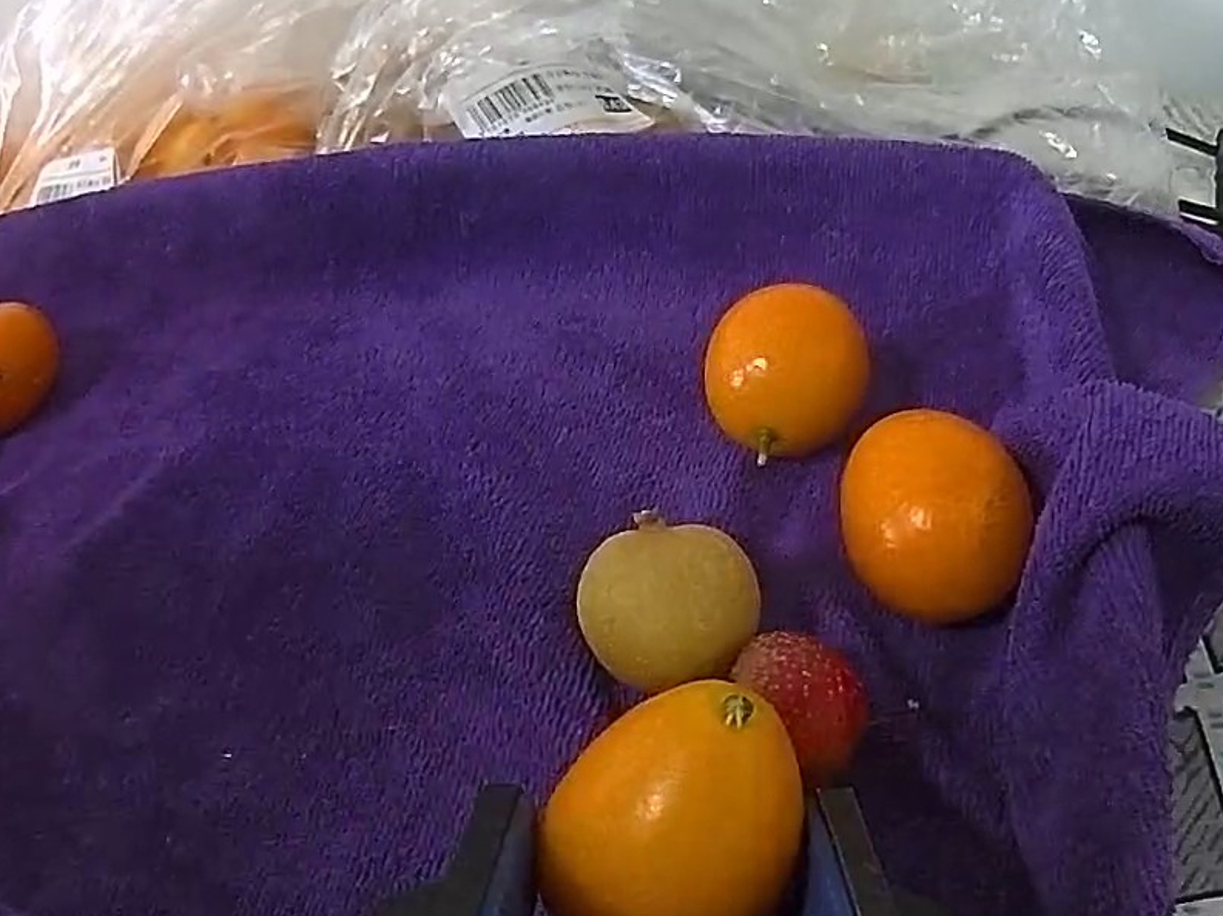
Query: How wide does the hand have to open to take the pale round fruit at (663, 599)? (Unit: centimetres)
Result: 2.6 centimetres
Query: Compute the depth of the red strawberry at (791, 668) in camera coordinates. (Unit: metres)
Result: 0.128 metres
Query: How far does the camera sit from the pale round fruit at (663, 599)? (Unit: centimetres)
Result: 13.7 centimetres
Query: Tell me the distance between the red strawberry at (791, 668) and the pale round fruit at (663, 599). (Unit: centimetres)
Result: 2.1 centimetres
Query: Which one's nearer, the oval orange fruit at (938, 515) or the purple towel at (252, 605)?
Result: the oval orange fruit
